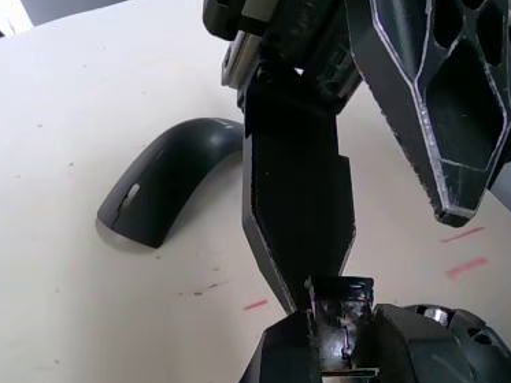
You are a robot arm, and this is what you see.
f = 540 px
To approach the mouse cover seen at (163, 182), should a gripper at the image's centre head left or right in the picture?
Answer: Left.
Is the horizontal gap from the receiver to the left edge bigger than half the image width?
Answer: Yes.
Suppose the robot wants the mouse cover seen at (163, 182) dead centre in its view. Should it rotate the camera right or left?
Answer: Left.
